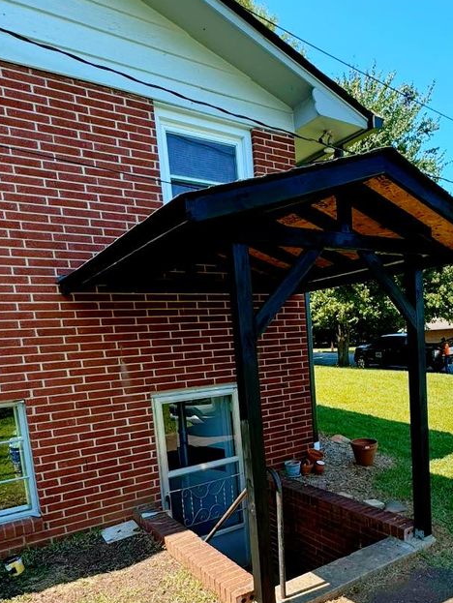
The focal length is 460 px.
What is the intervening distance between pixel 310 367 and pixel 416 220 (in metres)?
2.76

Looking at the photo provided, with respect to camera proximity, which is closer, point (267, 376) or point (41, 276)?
point (41, 276)

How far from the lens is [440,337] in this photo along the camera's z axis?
3108cm

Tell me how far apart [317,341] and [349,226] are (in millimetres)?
34770

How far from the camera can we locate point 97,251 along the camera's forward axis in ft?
17.3

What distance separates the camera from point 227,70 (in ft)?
20.3

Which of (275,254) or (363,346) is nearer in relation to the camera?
(275,254)

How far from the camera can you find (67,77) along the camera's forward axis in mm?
5376

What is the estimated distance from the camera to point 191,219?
2.89m

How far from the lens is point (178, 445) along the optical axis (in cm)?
542

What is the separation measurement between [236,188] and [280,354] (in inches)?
140

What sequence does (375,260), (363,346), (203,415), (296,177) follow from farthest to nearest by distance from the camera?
(363,346) → (203,415) → (375,260) → (296,177)

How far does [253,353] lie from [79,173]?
305 cm

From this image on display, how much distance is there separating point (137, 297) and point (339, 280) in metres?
2.31

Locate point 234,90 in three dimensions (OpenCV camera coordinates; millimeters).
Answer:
(171, -2395, 6210)

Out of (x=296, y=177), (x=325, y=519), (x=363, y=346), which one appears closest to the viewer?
(x=296, y=177)

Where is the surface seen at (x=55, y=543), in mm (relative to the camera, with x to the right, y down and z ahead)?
(-1699, 2431, 4463)

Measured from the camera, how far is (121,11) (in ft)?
18.7

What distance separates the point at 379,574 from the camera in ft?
11.3

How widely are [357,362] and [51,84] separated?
24079mm

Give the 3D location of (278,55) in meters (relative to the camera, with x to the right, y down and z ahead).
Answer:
(0.65, -2.66, 5.91)

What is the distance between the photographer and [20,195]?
16.3 feet

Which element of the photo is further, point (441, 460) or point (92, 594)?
point (441, 460)
